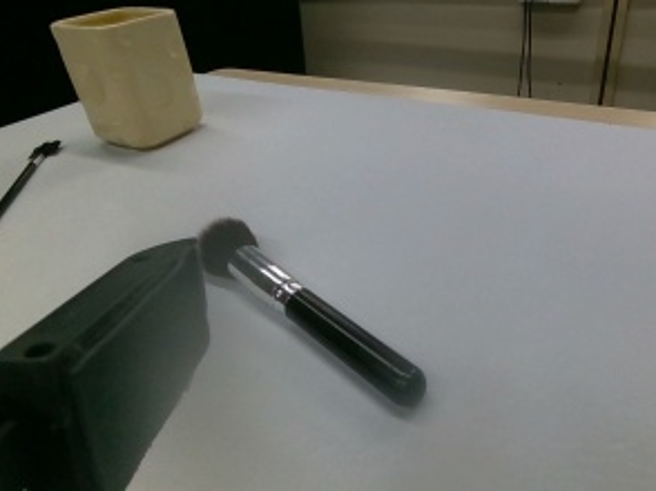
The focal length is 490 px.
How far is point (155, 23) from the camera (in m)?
0.408
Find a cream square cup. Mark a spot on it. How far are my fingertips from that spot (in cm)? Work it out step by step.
Where the fingertips would meet: at (434, 250), depth ~ 11.2 cm
Cream square cup: at (123, 50), depth ~ 39.3 cm
Forward = object depth - fingertip depth = 39.3 - 11.2 = 28.1 cm
Right of the fingertips ~ -23.1 cm
Down from the fingertips ~ -14.7 cm
Straight-line distance = sqrt(forward**2 + right**2 + down**2) = sqrt(28.1**2 + (-23.1)**2 + (-14.7)**2) = 39.2 cm
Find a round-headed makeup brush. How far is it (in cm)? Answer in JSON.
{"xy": [235, 260], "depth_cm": 25.9}
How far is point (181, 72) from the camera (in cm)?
44.0
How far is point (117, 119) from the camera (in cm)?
42.2
